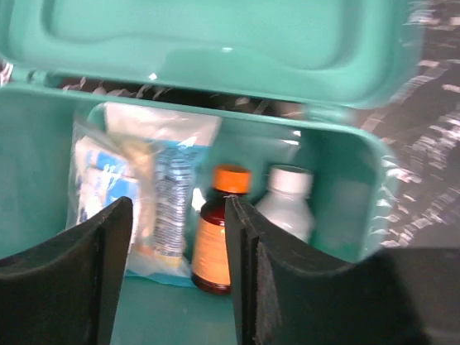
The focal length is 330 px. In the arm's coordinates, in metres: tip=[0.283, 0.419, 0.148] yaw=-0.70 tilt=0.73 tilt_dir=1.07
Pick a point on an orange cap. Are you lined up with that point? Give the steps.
Orange cap: pixel (232, 179)
Where the gripper would land if it went straight down: (208, 162)
Error right in the image ~ 0.022 m
Error up in the image ~ -0.009 m
Image right, in the arm's axes = (cos(yaw), sin(yaw)) = (cos(-0.70), sin(-0.70)) = (0.765, -0.644)
Image up, in the arm's axes = (-sin(yaw), cos(yaw)) = (0.644, 0.765)
Move = error right * image right + error up * image up = 0.022 * (0.765, -0.644) + (-0.009) * (0.644, 0.765) = (0.011, -0.021) m
Target = tip + move = (0.283, 0.419) + (0.011, -0.021) = (0.294, 0.398) m
Distance to move = sqrt(0.011**2 + (-0.021)**2) = 0.024 m
Lined up (within 0.02 m)? 0.024 >= 0.02, so no
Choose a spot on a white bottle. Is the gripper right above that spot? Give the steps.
White bottle: pixel (285, 204)
Where the gripper would land if it went straight down: (208, 162)
Error right in the image ~ 0.061 m
Error up in the image ~ -0.026 m
Image right, in the arm's axes = (cos(yaw), sin(yaw)) = (cos(-0.70), sin(-0.70)) = (0.765, -0.644)
Image up, in the arm's axes = (-sin(yaw), cos(yaw)) = (0.644, 0.765)
Move = error right * image right + error up * image up = 0.061 * (0.765, -0.644) + (-0.026) * (0.644, 0.765) = (0.030, -0.059) m
Target = tip + move = (0.283, 0.419) + (0.030, -0.059) = (0.313, 0.360) m
Distance to move = sqrt(0.030**2 + (-0.059)**2) = 0.066 m
Lined up (within 0.02 m)? 0.066 >= 0.02, so no
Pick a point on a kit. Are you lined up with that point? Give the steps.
Kit: pixel (21, 155)
Where the gripper would land if it went straight down: (208, 162)
Error right in the image ~ -0.115 m
Error up in the image ~ 0.012 m
Image right, in the arm's axes = (cos(yaw), sin(yaw)) = (cos(-0.70), sin(-0.70)) = (0.765, -0.644)
Image up, in the arm's axes = (-sin(yaw), cos(yaw)) = (0.644, 0.765)
Move = error right * image right + error up * image up = -0.115 * (0.765, -0.644) + 0.012 * (0.644, 0.765) = (-0.080, 0.083) m
Target = tip + move = (0.283, 0.419) + (-0.080, 0.083) = (0.203, 0.502) m
Distance to move = sqrt((-0.080)**2 + 0.083**2) = 0.115 m
Lined up (within 0.02 m)? 0.115 >= 0.02, so no
